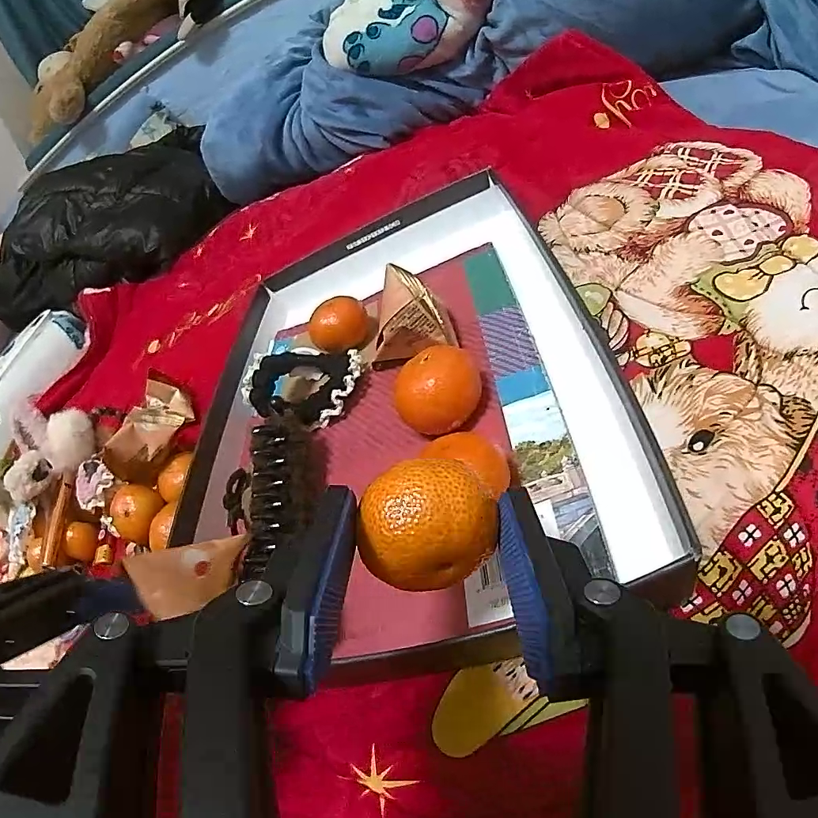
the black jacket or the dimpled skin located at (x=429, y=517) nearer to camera The dimpled skin
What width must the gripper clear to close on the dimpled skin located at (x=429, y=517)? 33 millimeters
